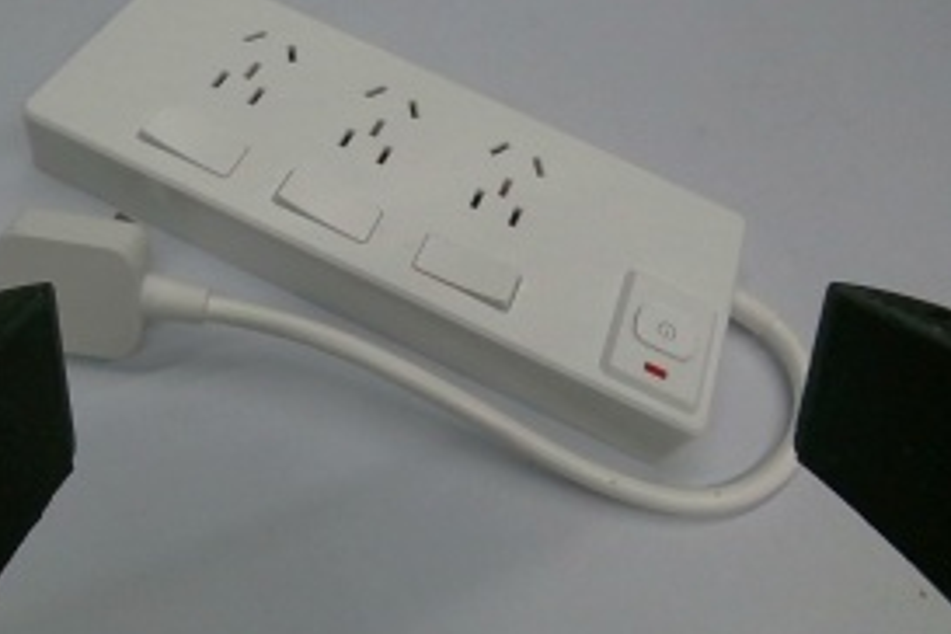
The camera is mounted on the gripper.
Operator: What size is the white power strip seen at (x=395, y=252) along its longest edge?
Robot: Somewhere around 20.9 centimetres.
